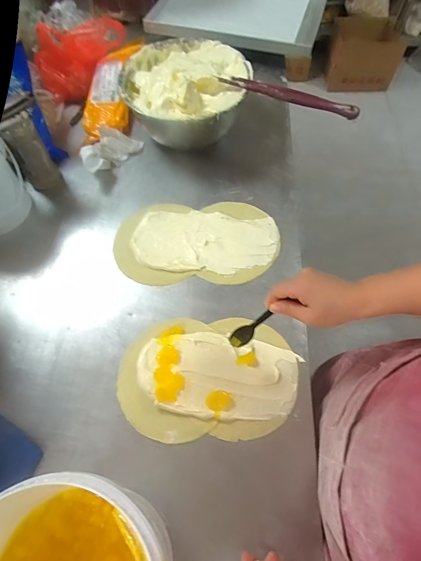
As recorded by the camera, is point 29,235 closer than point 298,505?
No

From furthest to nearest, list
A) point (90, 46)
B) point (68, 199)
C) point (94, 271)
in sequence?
point (90, 46), point (68, 199), point (94, 271)

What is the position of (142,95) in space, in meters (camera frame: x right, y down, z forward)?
(-0.132, -0.358, 0.659)

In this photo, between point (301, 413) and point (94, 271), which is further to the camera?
point (94, 271)

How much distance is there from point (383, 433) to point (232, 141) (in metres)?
0.611

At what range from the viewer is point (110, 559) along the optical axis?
13.86 inches

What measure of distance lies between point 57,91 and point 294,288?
27.32 inches

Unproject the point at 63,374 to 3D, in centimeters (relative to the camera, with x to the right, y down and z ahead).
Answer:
(-22.3, 14.3, 51.6)

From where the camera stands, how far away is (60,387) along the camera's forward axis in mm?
507

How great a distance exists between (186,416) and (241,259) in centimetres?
27.6

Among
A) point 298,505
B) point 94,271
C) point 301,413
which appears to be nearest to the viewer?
point 298,505

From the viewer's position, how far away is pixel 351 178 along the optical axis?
163.3cm

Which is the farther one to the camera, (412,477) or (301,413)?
(301,413)

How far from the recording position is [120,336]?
0.544m

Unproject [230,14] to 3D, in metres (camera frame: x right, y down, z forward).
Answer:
(0.055, -0.719, 0.920)

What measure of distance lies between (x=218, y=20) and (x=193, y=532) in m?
1.140

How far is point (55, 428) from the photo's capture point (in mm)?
482

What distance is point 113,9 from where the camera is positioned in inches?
35.14

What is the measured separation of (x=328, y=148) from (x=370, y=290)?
145.4 cm

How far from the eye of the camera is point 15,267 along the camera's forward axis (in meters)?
0.601

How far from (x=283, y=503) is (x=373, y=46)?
80.95 inches

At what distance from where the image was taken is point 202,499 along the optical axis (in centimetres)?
44.0

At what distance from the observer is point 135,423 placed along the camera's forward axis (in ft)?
1.582
